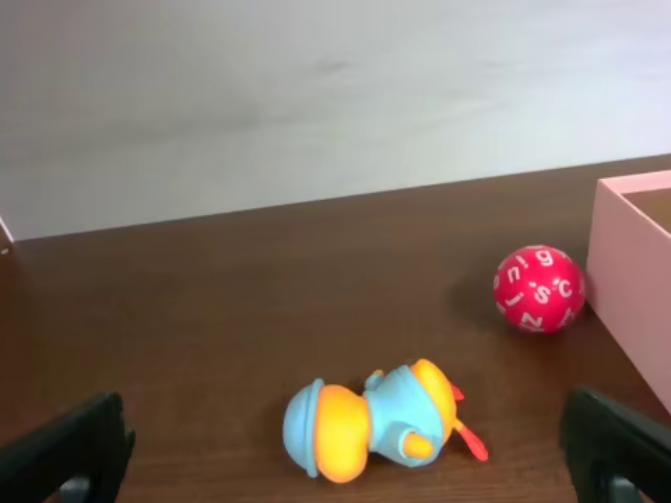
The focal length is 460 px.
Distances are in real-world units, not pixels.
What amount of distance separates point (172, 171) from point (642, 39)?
61.7cm

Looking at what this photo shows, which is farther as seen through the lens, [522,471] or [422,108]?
[422,108]

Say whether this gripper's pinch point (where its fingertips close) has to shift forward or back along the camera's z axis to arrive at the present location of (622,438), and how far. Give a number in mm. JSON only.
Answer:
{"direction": "back", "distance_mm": 22}

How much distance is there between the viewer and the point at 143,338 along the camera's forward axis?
0.42 meters

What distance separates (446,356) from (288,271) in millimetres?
208

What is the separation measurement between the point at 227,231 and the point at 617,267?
0.45m

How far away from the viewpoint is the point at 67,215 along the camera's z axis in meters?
0.69

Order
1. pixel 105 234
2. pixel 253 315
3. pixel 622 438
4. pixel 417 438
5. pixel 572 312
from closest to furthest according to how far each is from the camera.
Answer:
pixel 622 438 < pixel 417 438 < pixel 572 312 < pixel 253 315 < pixel 105 234

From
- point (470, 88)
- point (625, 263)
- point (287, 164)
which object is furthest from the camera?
point (287, 164)

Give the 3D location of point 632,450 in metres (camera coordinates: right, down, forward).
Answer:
(0.048, 0.032, 0.071)

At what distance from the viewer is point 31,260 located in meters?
0.64

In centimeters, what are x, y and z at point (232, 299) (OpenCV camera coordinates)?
(-10.2, 4.8, 45.7)

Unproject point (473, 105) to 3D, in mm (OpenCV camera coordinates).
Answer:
(175, -185, 569)

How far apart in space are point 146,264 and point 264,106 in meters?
0.25

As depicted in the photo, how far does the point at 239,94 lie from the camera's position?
58.4 cm

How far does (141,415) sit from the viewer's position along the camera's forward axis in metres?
0.34

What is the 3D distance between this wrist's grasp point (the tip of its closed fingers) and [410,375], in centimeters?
17.7

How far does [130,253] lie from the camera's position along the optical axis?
596 millimetres

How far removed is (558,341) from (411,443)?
0.520 ft

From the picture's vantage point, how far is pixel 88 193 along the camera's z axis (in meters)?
0.67

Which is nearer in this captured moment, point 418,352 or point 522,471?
point 522,471

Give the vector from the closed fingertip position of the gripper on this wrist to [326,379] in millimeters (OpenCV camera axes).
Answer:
(-9, 61, 242)

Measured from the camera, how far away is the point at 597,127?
57.0cm

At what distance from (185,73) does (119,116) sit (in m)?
0.11

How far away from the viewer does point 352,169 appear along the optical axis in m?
0.62

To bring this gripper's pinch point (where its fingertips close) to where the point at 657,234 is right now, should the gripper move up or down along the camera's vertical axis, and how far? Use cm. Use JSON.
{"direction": "up", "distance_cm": 4.4}

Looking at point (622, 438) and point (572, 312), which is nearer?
point (622, 438)
